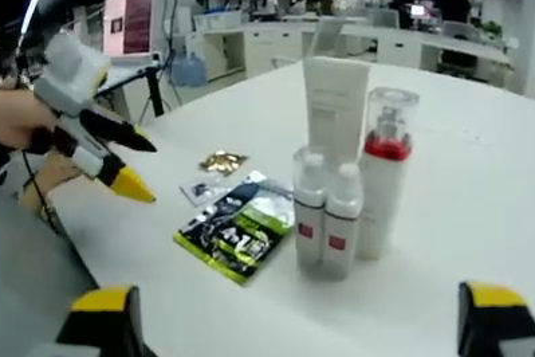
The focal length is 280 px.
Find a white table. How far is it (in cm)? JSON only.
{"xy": [518, 244], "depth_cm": 25.7}
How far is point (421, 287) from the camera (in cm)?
23.3
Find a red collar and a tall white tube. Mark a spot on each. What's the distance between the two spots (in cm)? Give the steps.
Red collar: at (386, 149), depth ≈ 21.5 cm
Tall white tube: at (337, 110), depth ≈ 22.8 cm
Gap in the image plane ≈ 5.0 cm
Depth gap = 22.8 − 21.5 = 1.3 cm
Total distance = √(gap in the image plane² + depth gap²) = √(5.0² + 1.3²) = 5.2 cm
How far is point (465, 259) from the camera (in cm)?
25.4
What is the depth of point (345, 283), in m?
0.247
